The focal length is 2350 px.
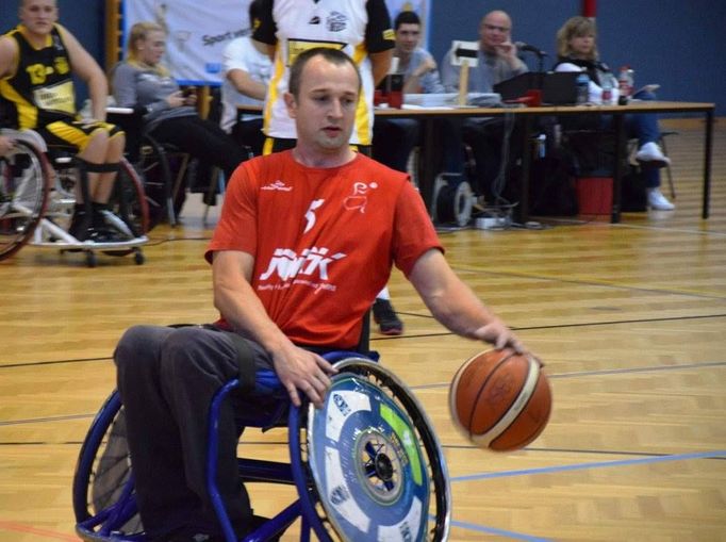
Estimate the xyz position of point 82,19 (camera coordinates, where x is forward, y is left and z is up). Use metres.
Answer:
(21.13, 2.52, 2.26)

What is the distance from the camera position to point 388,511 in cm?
421

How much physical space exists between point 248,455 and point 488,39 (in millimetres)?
9659

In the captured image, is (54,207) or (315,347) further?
(54,207)

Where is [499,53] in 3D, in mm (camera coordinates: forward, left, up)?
(15574, -907, 1439)

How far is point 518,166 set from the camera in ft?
49.1

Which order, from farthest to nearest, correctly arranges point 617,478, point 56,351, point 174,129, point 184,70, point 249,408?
point 184,70 > point 174,129 > point 56,351 > point 617,478 > point 249,408

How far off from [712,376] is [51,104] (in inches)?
176

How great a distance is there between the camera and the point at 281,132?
25.8 ft

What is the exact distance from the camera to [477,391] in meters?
4.43

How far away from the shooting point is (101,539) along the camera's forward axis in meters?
4.43

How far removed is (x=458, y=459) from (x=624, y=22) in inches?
893

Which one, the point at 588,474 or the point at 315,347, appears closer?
the point at 315,347

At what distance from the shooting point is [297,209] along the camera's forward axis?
15.4 feet

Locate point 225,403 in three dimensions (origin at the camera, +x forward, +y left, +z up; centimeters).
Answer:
(416, 24, -23)

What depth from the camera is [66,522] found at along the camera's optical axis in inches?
204

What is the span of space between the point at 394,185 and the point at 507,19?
1037 centimetres

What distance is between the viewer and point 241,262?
4628mm

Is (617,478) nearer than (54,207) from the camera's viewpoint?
Yes

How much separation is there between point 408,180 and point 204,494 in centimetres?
99

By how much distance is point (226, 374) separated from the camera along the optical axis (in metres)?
4.18

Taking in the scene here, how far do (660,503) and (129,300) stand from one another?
4.57 m

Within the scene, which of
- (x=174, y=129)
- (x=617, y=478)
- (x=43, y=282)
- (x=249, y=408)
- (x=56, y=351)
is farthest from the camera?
(x=174, y=129)
